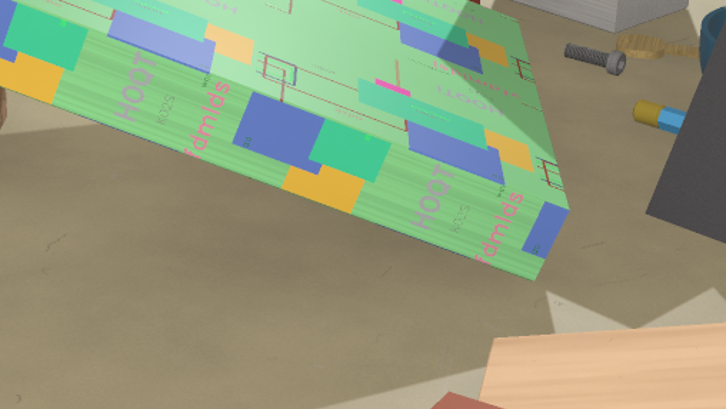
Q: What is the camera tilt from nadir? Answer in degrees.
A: 65
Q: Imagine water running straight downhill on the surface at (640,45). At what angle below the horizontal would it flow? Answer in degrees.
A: 2
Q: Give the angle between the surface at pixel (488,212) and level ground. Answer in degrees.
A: 90
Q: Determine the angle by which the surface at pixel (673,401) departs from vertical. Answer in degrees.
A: 78
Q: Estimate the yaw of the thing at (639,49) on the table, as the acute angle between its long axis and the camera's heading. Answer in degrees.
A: 77
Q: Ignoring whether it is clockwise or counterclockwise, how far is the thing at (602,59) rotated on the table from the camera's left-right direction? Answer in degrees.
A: 35
